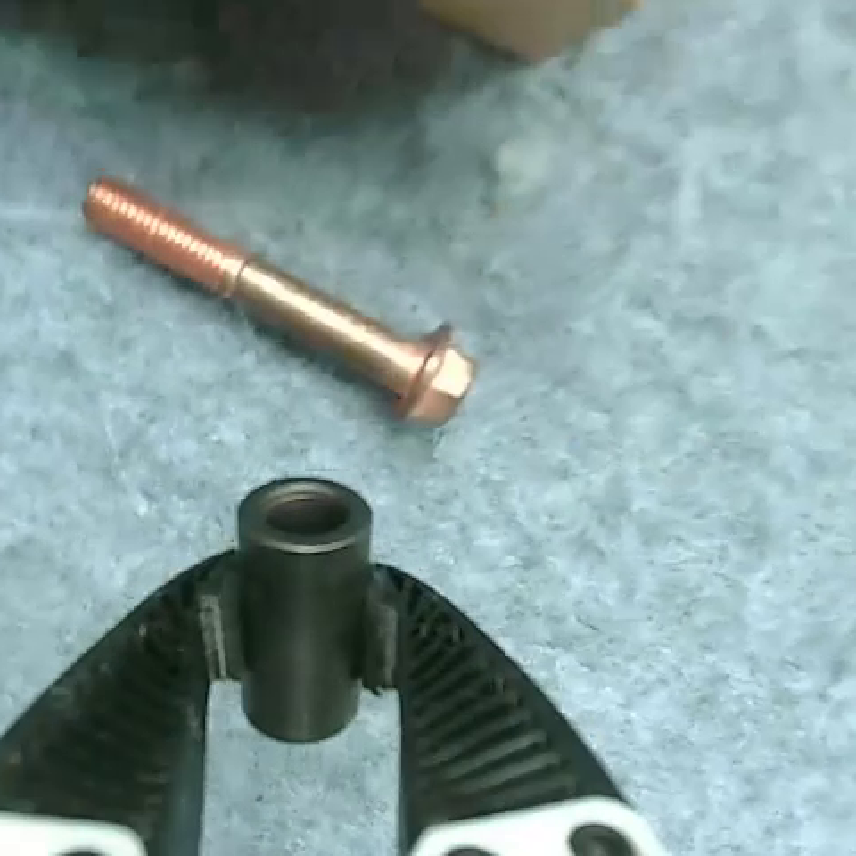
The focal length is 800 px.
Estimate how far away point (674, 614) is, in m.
0.172
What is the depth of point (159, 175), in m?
0.144
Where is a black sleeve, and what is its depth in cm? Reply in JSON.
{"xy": [305, 614], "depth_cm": 10.9}
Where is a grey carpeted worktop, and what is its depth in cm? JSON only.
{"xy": [691, 537], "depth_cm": 16.6}
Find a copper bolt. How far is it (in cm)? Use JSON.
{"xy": [280, 304], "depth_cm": 14.3}
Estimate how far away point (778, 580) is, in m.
0.170
